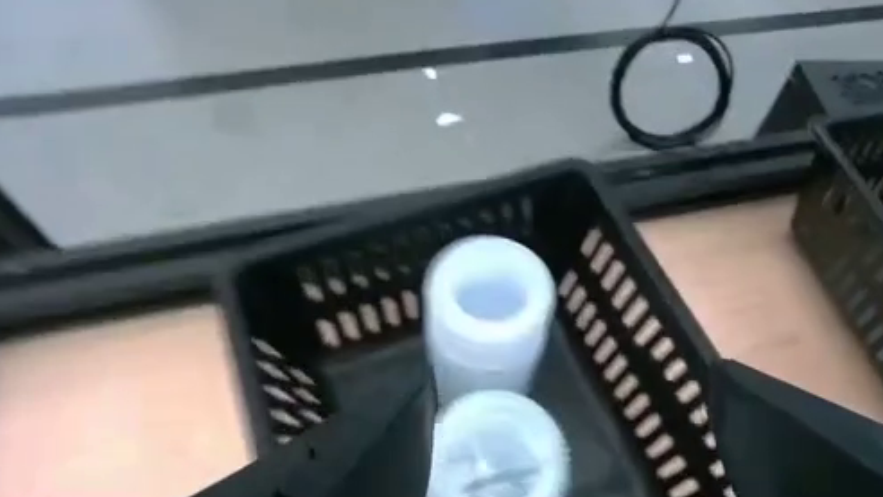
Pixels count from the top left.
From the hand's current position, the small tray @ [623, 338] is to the right.
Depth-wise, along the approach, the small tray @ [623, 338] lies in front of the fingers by sixty-four millimetres.
